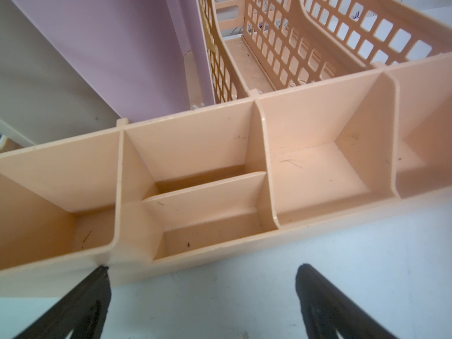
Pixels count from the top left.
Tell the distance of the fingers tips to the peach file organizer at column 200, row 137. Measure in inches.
2.8 in.

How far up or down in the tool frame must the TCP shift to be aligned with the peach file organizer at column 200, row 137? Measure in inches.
Up: 1.9 in.

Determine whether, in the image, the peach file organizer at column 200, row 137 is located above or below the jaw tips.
Above.

